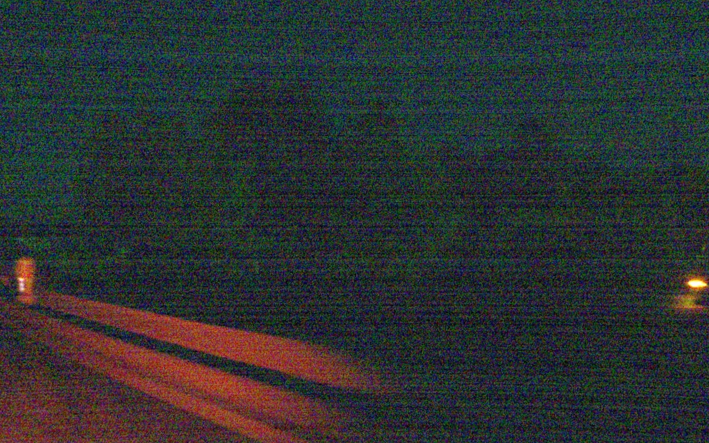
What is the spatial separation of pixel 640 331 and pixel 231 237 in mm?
11640

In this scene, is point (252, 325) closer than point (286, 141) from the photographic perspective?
Yes

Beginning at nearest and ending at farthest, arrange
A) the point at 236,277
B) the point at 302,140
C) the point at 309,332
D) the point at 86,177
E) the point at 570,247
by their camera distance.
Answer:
the point at 570,247 < the point at 86,177 < the point at 309,332 < the point at 302,140 < the point at 236,277

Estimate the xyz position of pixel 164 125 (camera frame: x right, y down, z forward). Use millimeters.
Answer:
(-5758, -2846, 18204)

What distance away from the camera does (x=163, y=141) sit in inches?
685

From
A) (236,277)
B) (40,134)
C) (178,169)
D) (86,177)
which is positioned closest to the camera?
(40,134)

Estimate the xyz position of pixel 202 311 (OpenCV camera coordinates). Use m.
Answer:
(-4.71, 2.73, 18.40)

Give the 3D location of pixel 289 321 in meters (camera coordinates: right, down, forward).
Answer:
(-2.87, 4.35, 25.93)

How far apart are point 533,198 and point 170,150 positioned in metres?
57.0

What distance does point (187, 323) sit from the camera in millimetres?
18032

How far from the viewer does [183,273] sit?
18240 mm

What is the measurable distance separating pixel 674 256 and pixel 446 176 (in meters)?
15.7

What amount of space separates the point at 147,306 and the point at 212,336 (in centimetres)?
264

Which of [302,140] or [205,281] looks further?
[302,140]

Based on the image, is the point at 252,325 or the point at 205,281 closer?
the point at 205,281

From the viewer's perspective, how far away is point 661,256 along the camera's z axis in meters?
13.8

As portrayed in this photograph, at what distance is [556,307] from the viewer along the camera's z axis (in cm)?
1343

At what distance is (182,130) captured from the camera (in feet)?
64.0

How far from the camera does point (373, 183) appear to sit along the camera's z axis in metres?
31.5

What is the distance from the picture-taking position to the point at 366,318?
21278mm

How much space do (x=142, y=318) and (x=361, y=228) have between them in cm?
1314

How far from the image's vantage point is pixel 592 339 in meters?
13.8

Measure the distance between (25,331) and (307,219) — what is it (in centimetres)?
2448
